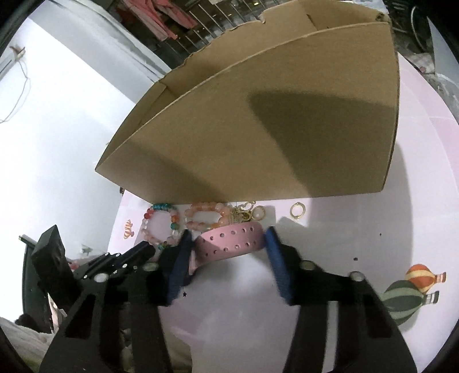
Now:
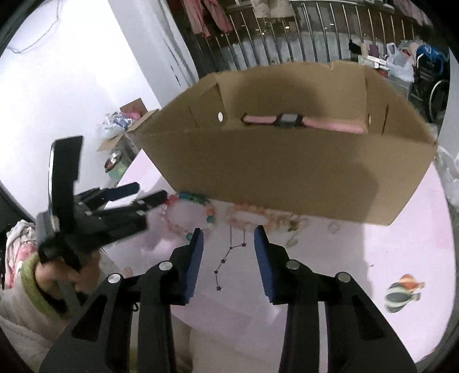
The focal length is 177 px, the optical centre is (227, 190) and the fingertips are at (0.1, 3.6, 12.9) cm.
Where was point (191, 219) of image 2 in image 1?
[162, 228]
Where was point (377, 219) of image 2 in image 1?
[361, 184]
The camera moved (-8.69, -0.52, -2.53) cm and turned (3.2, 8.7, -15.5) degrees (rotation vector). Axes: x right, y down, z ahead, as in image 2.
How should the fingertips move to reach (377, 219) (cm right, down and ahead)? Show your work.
Same point in image 1: (361, 184)
Lens distortion: too large to triangulate
Estimated depth ≈ 13.8 cm
Right of the camera ≈ 16.2 cm
Down from the camera ≈ 3.2 cm
Offset = (right, down, depth) − fingertips = (16.2, 3.2, 13.8) − (0.1, 3.6, 12.9) = (16.1, -0.4, 0.9) cm
Is that point where the fingertips would close? no
